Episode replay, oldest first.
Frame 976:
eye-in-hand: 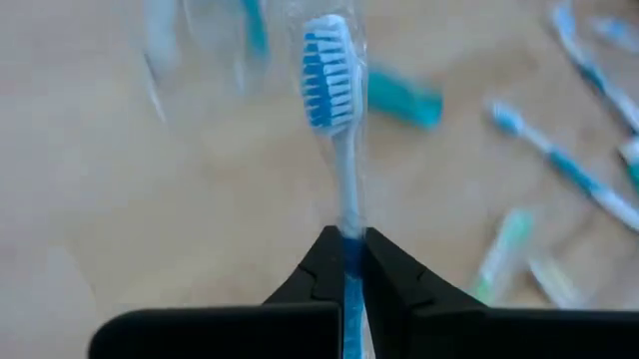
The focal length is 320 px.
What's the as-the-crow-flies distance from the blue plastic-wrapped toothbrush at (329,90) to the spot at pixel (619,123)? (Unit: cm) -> 41.3
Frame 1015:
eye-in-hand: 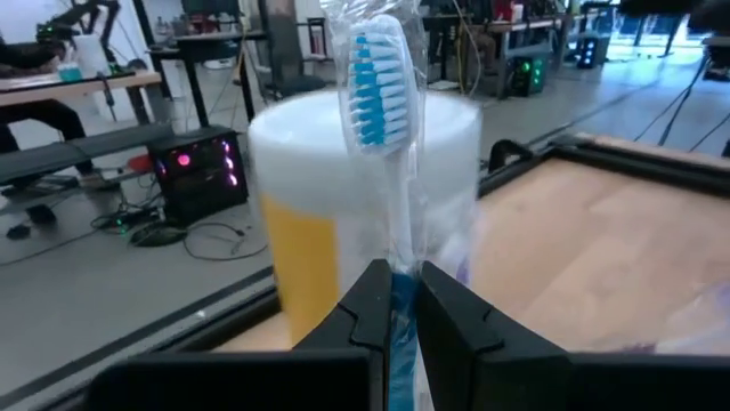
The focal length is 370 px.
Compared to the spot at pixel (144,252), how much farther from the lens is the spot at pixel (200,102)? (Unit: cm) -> 73.3
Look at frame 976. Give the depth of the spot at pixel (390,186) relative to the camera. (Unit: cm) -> 24.9
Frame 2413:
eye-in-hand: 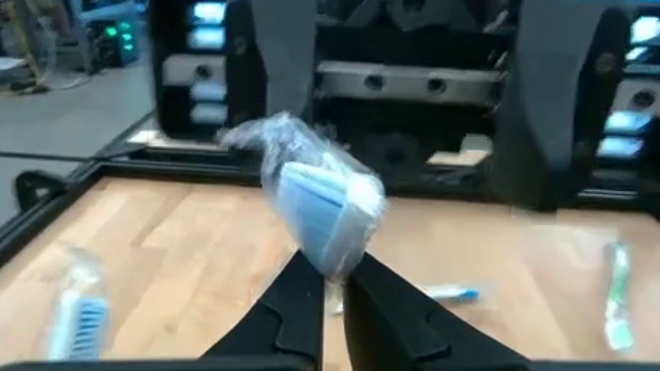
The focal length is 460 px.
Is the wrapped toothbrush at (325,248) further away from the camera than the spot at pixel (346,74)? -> no
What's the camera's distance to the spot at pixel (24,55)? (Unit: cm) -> 385.5
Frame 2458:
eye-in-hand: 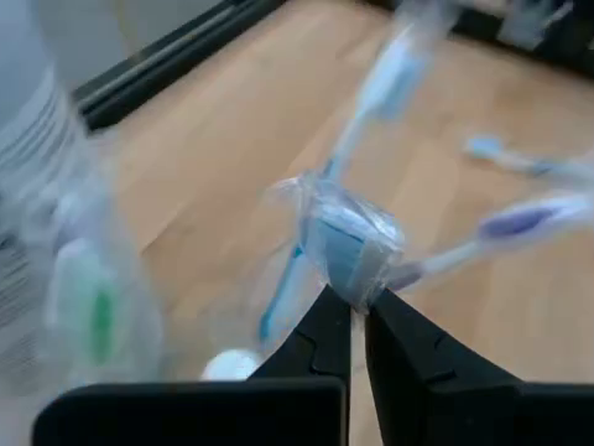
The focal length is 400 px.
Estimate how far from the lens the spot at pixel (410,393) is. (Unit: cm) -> 6.4
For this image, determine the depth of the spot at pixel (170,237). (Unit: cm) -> 30.0
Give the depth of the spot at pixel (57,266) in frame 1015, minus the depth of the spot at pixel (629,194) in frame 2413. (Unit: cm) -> 131.4
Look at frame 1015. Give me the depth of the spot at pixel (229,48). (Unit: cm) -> 269.0
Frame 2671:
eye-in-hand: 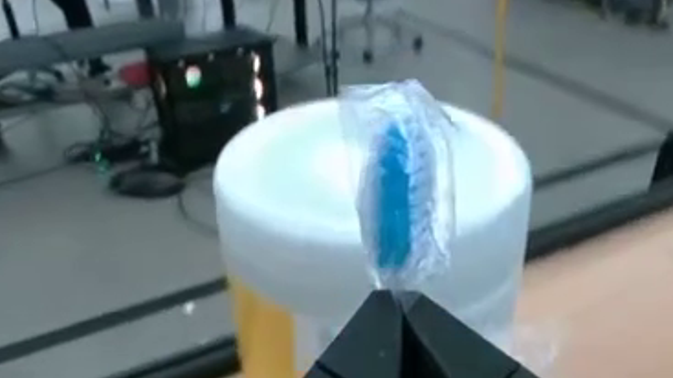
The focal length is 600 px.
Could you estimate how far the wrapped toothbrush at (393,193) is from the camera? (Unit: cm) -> 10.4
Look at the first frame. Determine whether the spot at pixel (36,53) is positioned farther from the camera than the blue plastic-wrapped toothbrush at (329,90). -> yes
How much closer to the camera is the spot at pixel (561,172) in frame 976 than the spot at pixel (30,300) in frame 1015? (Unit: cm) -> 139.2
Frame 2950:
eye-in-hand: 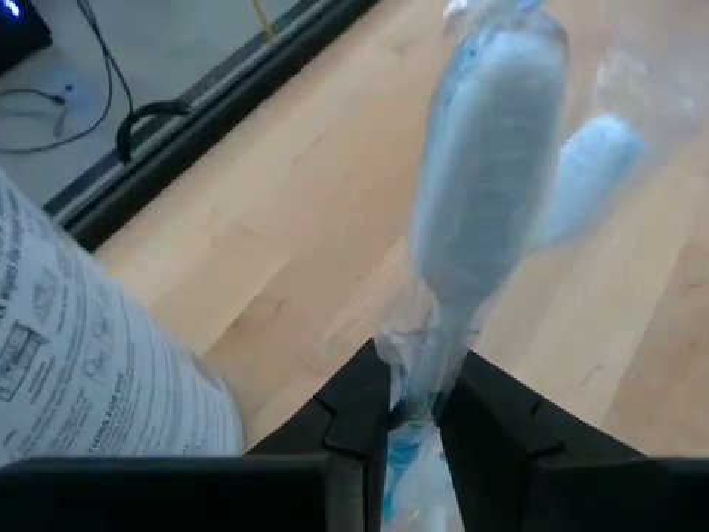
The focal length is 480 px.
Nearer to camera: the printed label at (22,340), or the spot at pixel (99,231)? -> printed label at (22,340)
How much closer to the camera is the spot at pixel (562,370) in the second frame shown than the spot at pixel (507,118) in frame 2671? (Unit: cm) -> 273.4
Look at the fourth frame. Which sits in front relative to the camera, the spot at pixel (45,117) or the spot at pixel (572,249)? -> spot at pixel (45,117)
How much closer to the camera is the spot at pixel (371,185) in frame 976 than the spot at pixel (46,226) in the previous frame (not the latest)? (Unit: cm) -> 189.2
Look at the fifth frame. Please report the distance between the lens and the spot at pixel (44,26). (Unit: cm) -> 274.0
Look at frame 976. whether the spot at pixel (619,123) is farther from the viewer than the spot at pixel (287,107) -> yes
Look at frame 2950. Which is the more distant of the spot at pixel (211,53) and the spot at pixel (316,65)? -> spot at pixel (211,53)
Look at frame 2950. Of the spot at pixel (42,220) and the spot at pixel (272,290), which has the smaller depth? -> spot at pixel (42,220)
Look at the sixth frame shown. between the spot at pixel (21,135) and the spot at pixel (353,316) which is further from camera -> spot at pixel (21,135)
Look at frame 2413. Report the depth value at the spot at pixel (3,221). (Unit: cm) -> 196.9
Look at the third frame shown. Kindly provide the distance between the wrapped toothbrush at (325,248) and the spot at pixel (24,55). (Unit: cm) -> 480.5
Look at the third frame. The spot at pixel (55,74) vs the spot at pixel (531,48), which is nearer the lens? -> spot at pixel (531,48)
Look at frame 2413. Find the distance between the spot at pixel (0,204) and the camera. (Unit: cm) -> 209.4
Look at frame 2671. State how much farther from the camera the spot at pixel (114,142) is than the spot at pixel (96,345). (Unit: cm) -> 91.9
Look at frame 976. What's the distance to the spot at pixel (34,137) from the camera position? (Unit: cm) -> 19.9
